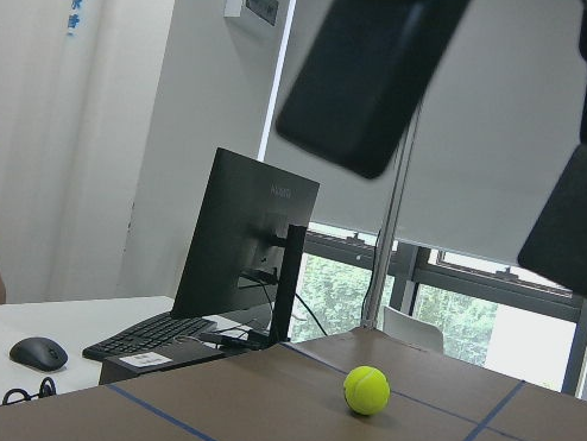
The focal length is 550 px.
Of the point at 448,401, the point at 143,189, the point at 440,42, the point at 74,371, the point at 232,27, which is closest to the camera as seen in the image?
the point at 440,42

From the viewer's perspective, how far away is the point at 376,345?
1223mm

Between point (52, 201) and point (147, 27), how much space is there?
791mm

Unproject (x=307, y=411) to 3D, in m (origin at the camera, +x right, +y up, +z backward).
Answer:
(0.019, -0.266, -0.762)

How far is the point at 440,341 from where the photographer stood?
6.325 ft

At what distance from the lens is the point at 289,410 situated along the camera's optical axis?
755 mm

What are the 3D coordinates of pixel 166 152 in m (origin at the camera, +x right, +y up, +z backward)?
(-0.510, 0.274, -2.269)

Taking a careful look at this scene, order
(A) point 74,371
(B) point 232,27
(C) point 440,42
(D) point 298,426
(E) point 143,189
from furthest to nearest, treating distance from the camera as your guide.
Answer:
(B) point 232,27, (E) point 143,189, (A) point 74,371, (D) point 298,426, (C) point 440,42

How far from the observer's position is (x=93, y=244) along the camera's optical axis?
2253mm

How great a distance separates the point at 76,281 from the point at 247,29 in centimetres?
130.9

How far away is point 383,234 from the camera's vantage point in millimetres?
1334

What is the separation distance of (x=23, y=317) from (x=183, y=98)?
1.281 meters

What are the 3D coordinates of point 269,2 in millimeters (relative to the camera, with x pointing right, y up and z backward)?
(-110, 993, -2546)

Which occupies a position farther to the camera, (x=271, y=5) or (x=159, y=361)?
(x=271, y=5)

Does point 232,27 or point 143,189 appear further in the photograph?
point 232,27

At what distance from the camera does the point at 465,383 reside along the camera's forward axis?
1062 millimetres

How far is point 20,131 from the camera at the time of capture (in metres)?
2.346

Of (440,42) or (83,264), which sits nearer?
(440,42)

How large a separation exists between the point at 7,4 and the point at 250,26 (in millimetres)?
957

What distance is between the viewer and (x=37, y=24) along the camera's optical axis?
232.5 centimetres

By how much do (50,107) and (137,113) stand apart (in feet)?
1.204

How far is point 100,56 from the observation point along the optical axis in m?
2.292

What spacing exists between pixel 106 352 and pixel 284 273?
0.380 meters
